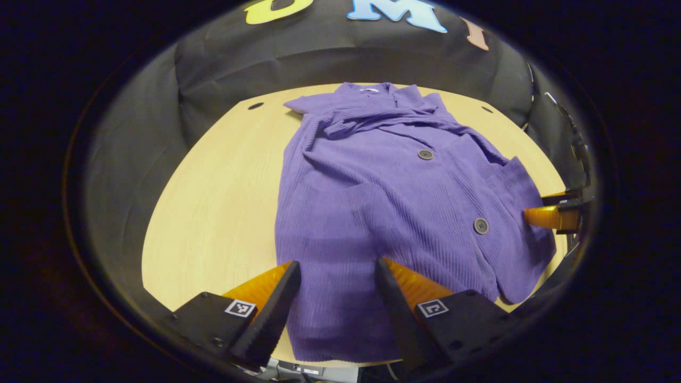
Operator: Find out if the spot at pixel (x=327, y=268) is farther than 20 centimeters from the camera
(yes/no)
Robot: No
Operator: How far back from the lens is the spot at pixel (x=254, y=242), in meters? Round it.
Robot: 0.17 meters
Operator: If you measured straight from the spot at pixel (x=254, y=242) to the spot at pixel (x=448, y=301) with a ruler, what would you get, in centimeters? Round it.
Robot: 19 centimeters
